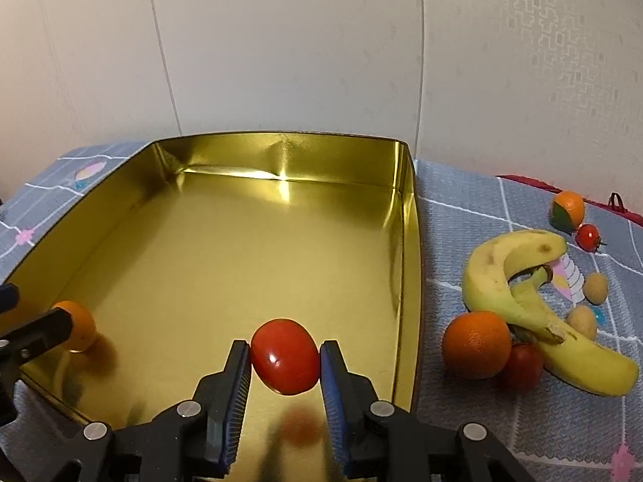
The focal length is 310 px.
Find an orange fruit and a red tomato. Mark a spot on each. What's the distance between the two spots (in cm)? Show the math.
Orange fruit: at (475, 347), depth ≈ 12.9 cm
Red tomato: at (283, 349), depth ≈ 11.4 cm
Offset across the image ≈ 9.4 cm
Depth offset = 12.9 - 11.4 = 1.5 cm
Straight-line distance = sqrt(offset across the image^2 + depth offset^2) = sqrt(9.4^2 + 1.5^2) = 9.5 cm
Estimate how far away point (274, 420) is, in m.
0.15
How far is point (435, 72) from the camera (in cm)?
28.4
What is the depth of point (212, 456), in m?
0.07
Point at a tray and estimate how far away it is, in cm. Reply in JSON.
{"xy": [210, 237], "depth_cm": 26.1}
